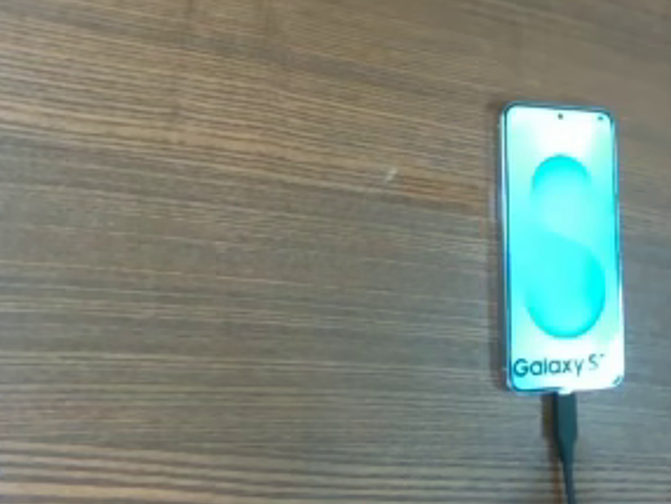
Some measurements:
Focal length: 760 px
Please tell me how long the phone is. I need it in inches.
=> I'd say 5.7 inches.
